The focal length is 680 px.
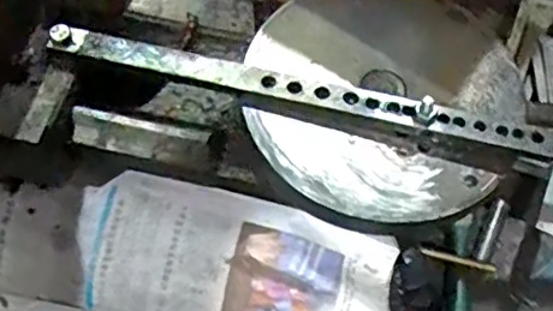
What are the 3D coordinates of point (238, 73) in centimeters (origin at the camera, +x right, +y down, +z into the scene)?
(-2.5, -5.4, 44.7)

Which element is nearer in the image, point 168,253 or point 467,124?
point 467,124

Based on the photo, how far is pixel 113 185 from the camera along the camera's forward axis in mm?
538

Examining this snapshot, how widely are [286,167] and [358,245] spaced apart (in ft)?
0.420

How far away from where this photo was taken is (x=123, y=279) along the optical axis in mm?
531

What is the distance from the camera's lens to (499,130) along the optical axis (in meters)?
0.430

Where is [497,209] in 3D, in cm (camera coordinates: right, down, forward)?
(18.2, 4.5, 56.6)

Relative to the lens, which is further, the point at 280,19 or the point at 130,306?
the point at 130,306

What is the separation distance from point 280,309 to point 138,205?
0.135 m

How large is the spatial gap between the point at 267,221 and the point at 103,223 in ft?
0.418

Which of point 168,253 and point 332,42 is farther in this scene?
point 168,253

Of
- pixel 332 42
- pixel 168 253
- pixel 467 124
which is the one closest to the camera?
pixel 467 124

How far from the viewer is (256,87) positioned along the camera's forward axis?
441mm

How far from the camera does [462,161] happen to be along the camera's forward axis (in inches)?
17.29

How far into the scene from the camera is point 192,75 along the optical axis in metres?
0.452

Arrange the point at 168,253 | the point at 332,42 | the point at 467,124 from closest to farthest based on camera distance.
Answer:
the point at 467,124 → the point at 332,42 → the point at 168,253

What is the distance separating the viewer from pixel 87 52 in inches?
17.83

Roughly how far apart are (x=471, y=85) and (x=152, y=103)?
0.748ft

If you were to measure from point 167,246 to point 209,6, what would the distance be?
0.610ft

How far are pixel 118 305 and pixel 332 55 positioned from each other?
26.0 cm

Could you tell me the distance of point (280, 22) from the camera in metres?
0.485

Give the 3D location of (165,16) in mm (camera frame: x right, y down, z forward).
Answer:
(-84, -105, 514)

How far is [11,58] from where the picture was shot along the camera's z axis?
1.445 ft
